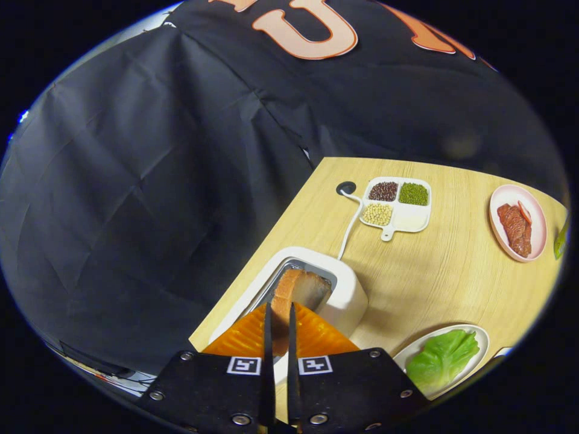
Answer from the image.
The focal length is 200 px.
Out of pixel (218,240) and pixel (383,111), closest to the camera is pixel (383,111).
Comparing pixel (178,206) with pixel (298,237), the nearer to the camera is pixel (298,237).
Measured point to point, pixel (298,237) and pixel (383,111) are 557 millimeters apart.
Pixel (376,90) has a depth from the camera of 452 millimeters.
Pixel (278,177) is at a depth of 994 millimeters.
